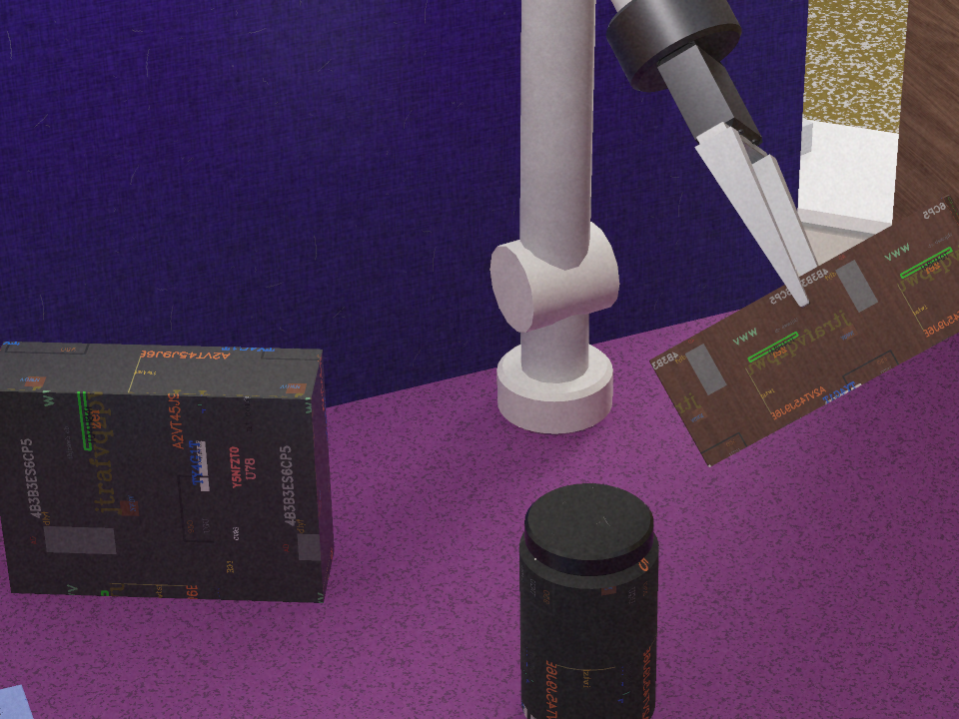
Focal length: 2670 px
Would you say the jar at (588, 605) sits under 3 feet away from the camera? Yes or no?
Answer: No.
Quick one: depth of the box at (165, 471) (feet)?
Answer: 5.5
Find the difference in distance from the camera, the surface at (602, 331) versus the surface at (584, 336). Report lengths in feet.
Answer: 1.2
The surface at (692, 213) and the surface at (543, 545): which one is nearer to the camera?
Answer: surface at (543, 545)
Where along the depth axis is the surface at (592, 397), counting from the camera (feet)?
Answer: 6.1
